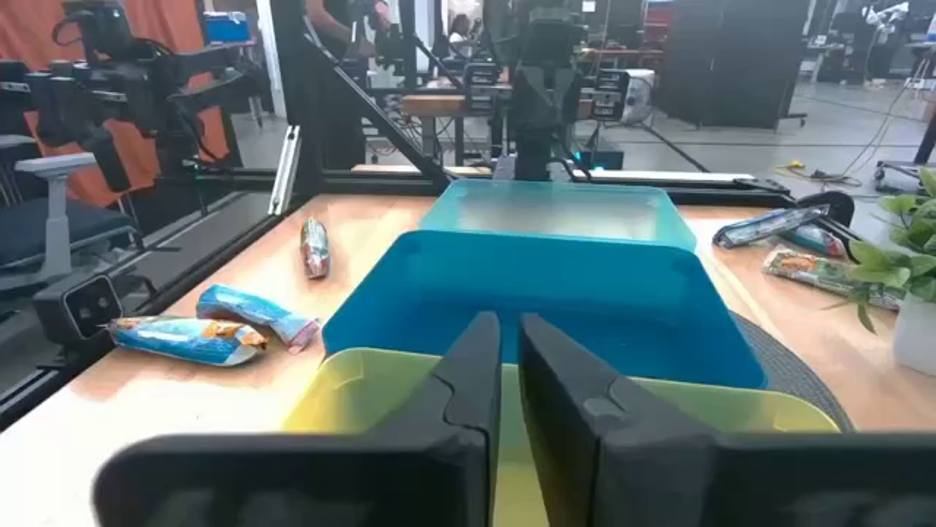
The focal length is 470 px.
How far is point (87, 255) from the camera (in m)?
1.704
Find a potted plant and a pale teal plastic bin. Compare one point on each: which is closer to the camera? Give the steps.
Potted plant: pixel (895, 270), depth ≈ 32.1 cm
Pale teal plastic bin: pixel (619, 212), depth ≈ 49.1 cm
Depths: 32.1 < 49.1
Answer: potted plant
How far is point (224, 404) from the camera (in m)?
0.328
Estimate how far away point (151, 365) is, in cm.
36.9
